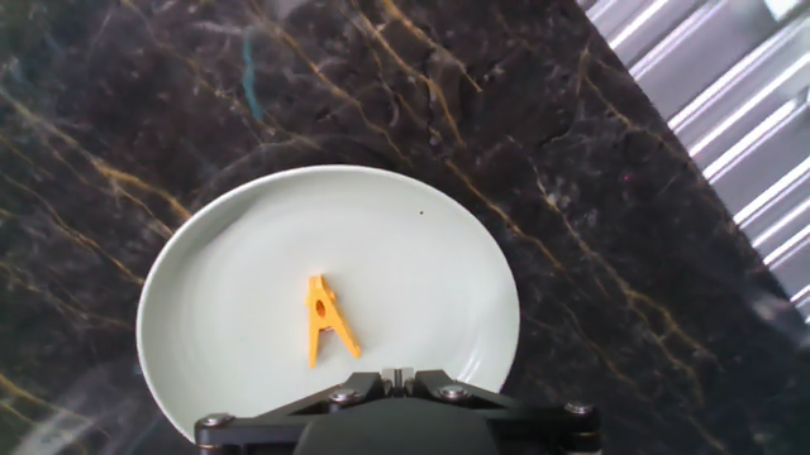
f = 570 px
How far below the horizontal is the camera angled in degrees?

65

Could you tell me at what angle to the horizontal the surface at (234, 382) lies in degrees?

17

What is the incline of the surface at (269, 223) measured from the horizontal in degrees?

11

